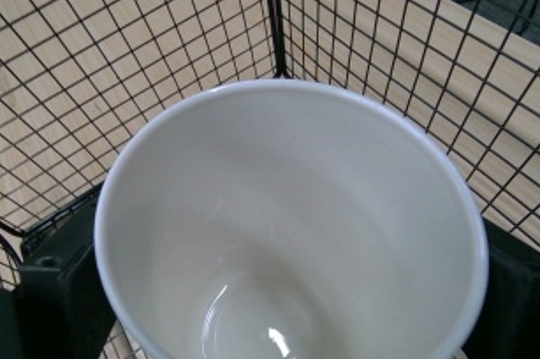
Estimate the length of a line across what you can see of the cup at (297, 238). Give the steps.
Actual size ≈ 6.5 cm
Edge pixels: (95, 238), (484, 238)
Apparent size = 484 − 95 = 389 px
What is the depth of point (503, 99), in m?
0.220
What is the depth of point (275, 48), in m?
0.241
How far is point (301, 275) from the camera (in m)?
0.116
